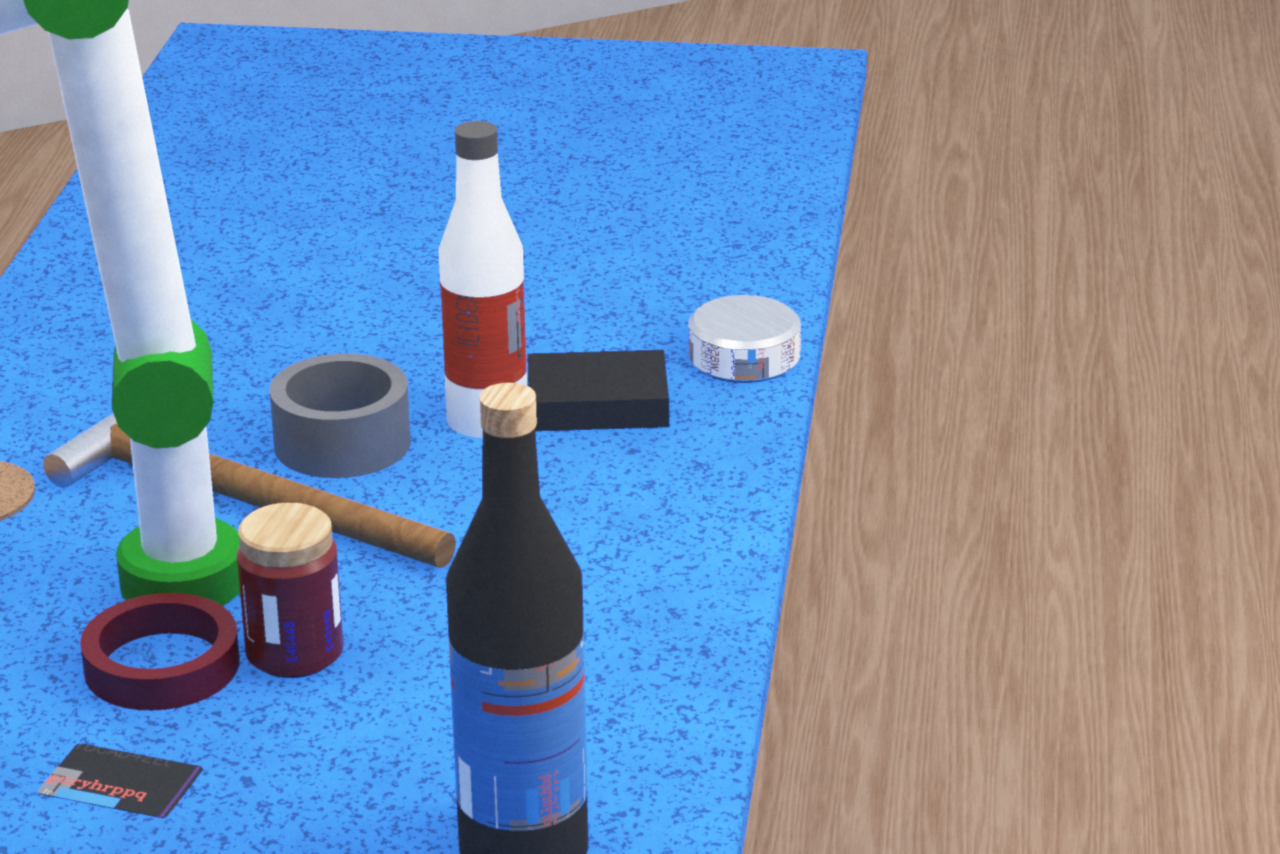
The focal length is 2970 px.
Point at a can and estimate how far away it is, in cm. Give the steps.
Pixel: (744, 338)
Endpoints: (688, 339), (799, 339)
Apparent size = 799 - 688 = 111 px
True size ≈ 8.3 cm
Distance from the camera = focal length * true size / apparent size = 2970 * 8.3 / 111 = 222.1 cm
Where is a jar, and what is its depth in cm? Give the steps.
Pixel: (289, 590)
Endpoints: (282, 503), (297, 677)
Apparent size = sqrt((297 - 282)^2 + (677 - 503)^2) = 175 px
True size ≈ 11.1 cm
Distance from the camera = focal length * true size / apparent size = 2970 * 11.1 / 175 = 188.4 cm
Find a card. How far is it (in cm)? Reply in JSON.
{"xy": [121, 780], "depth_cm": 179.7}
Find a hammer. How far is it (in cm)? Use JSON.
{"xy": [263, 493], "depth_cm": 205.7}
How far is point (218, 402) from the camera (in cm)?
221.0
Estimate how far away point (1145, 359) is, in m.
3.807
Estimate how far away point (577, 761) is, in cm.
168.6
